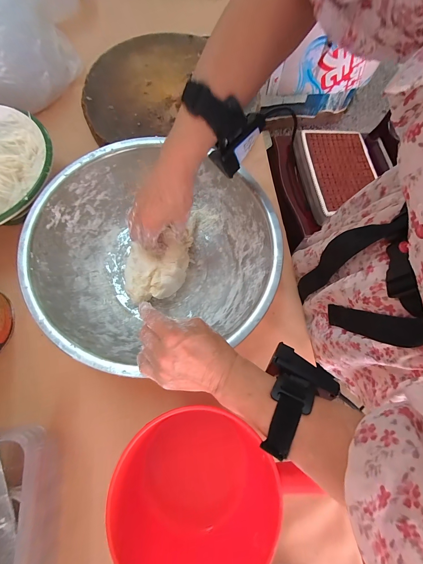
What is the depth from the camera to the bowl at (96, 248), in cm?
38.2
